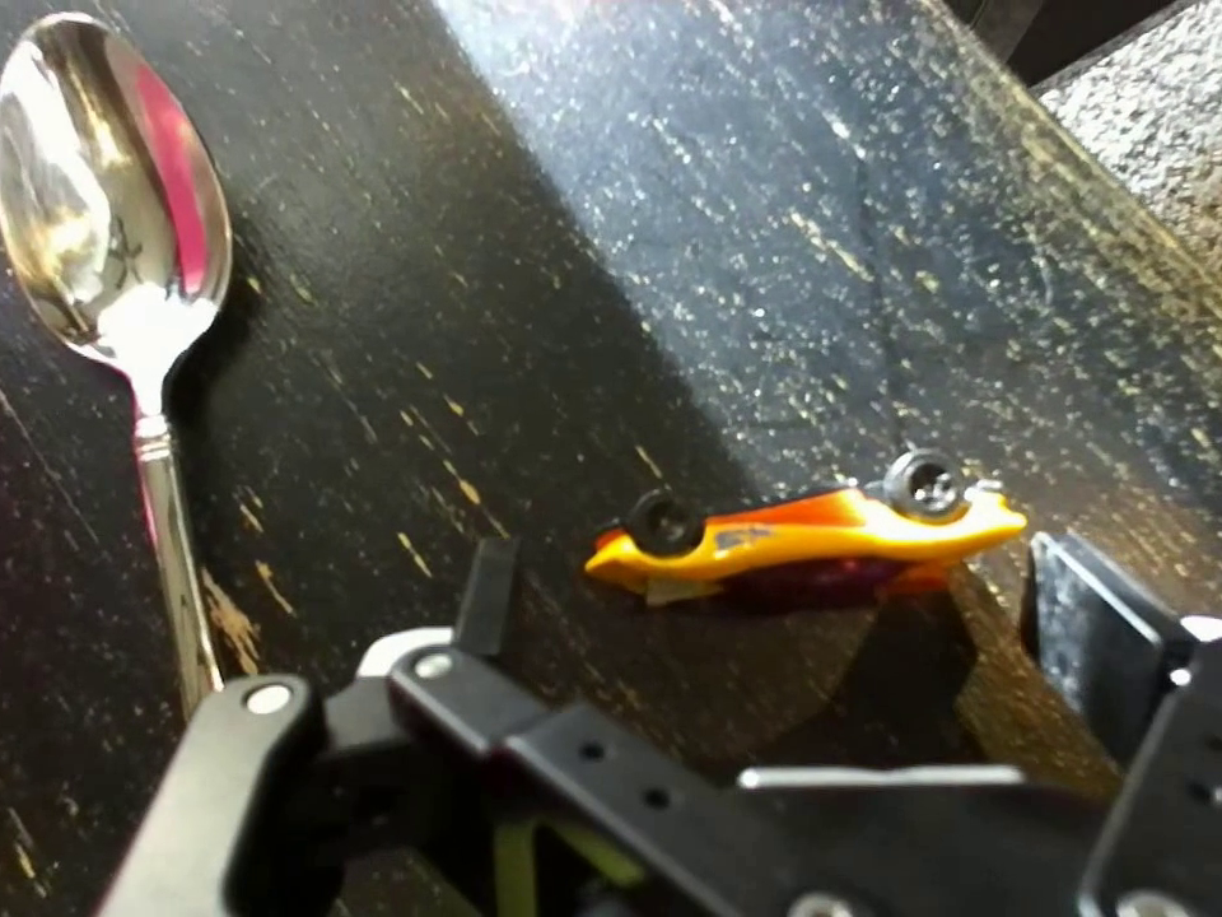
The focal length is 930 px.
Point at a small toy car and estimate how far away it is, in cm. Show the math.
Pixel: (850, 543)
Endpoints: (588, 574), (1009, 507)
Size in pixels = sqrt((1009 - 588)^2 + (574 - 507)^2) = 426 px
Real size: about 7.2 cm
Depth = focal length * real size / size in pixels = 930 * 7.2 / 426 = 15.7 cm
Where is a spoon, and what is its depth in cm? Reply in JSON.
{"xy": [110, 201], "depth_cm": 17.8}
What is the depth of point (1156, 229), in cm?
20.1
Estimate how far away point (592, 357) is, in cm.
19.1
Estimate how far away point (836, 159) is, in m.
0.20
